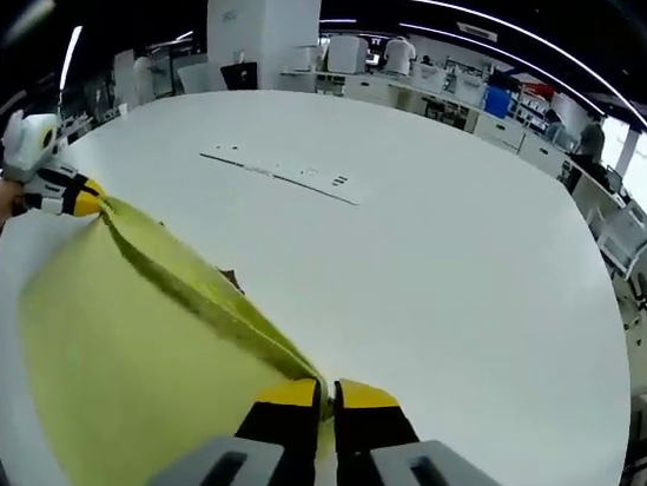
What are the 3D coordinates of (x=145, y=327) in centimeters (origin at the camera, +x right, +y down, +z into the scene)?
(-11.9, 5.3, 12.7)

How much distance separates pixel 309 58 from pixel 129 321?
2539 mm

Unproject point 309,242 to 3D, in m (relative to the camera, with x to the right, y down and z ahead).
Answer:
(-0.012, 0.000, 0.216)

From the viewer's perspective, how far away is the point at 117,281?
0.151 metres

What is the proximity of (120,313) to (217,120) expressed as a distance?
0.553 m

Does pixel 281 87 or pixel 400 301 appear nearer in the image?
pixel 400 301

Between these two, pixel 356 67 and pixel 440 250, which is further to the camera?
pixel 356 67

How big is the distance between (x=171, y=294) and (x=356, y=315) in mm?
129

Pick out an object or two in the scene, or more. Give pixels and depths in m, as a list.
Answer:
- garment [136,361]: 0.109 m

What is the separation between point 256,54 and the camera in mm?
1977

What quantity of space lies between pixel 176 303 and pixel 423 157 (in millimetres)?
415

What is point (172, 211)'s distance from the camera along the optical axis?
24.5cm

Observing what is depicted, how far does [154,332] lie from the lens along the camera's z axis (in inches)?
4.95

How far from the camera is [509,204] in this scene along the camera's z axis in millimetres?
308

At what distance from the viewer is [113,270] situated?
0.518ft

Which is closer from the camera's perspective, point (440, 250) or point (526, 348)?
point (526, 348)

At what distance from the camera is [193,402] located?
9.9cm

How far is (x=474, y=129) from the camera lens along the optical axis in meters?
1.542
